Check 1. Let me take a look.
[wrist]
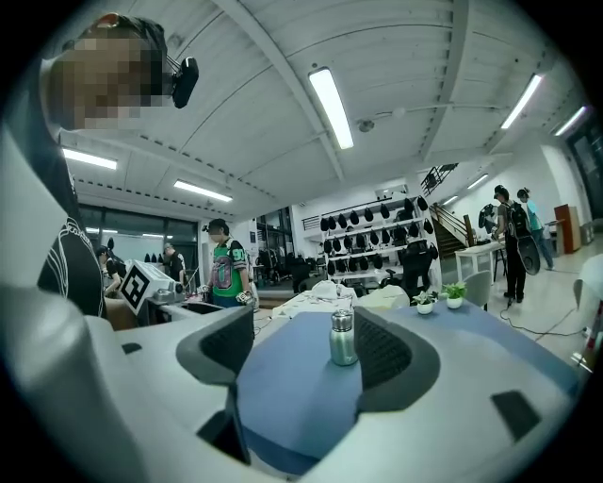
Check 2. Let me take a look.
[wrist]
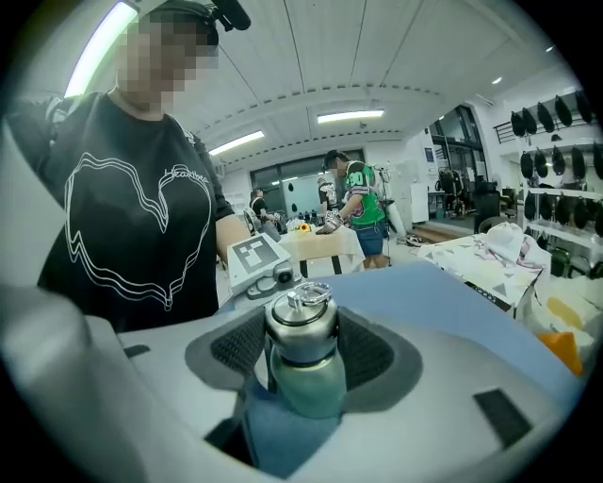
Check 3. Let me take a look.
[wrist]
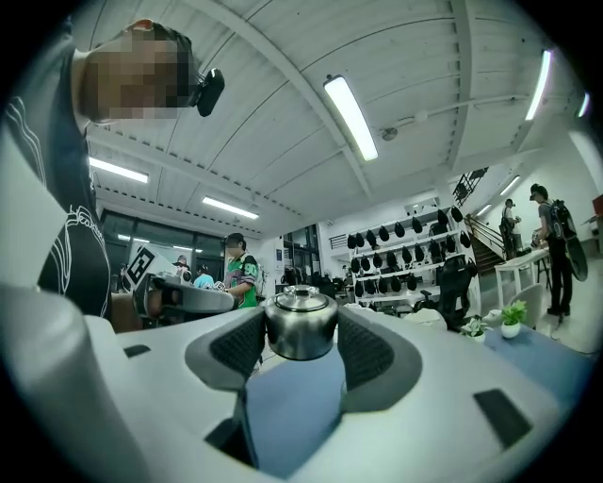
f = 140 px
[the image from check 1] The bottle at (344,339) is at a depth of 0.30 metres.
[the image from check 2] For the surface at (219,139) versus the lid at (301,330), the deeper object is the surface at (219,139).
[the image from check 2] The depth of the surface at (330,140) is 3.42 metres.
